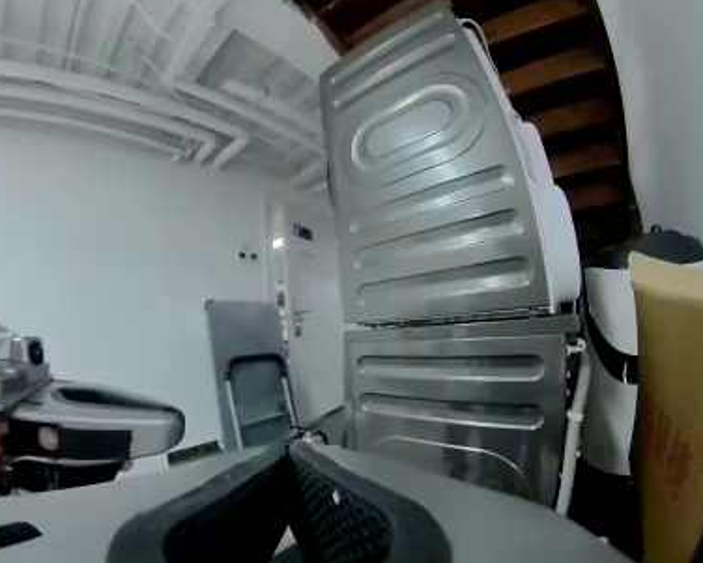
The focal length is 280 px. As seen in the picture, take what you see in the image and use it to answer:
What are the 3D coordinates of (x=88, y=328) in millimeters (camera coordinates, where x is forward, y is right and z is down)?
(1128, -1447, 239)

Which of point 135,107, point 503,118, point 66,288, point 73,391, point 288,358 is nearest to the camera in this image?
point 73,391

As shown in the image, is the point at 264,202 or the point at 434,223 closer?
the point at 434,223

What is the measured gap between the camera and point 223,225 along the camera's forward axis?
2.028 m

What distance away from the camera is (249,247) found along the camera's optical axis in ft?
7.201

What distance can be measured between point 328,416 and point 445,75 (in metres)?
2.575

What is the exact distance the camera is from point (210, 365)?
5.602ft

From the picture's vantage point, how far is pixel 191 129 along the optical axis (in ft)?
5.283

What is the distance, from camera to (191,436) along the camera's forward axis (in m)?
1.476

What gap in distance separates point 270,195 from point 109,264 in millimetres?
1533

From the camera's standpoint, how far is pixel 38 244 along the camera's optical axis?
960mm

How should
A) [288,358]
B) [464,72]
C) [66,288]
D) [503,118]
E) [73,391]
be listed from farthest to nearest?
[288,358] > [66,288] > [464,72] > [503,118] > [73,391]

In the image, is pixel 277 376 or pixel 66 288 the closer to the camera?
pixel 66 288

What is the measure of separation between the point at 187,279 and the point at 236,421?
1017mm

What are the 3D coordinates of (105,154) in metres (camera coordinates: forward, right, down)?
(1.353, -1.563, -0.908)

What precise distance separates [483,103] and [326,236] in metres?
2.397

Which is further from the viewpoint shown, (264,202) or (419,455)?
(264,202)

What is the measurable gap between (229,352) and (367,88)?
159.6cm

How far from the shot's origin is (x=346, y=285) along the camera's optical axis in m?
0.737

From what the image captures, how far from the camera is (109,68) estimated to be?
1.147 metres

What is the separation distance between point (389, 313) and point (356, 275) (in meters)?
0.131

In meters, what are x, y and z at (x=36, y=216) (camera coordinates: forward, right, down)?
(0.965, -1.720, -0.434)

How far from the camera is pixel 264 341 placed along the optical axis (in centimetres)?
192.2
